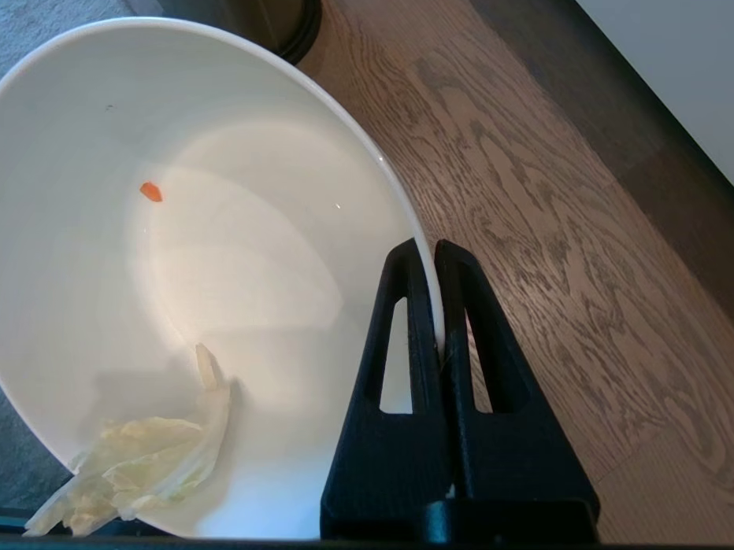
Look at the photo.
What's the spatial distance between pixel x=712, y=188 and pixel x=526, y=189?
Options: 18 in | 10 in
10 in
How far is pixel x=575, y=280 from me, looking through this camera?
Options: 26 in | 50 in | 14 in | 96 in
26 in
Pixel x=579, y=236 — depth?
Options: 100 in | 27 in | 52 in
27 in
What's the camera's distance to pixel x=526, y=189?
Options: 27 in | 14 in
27 in
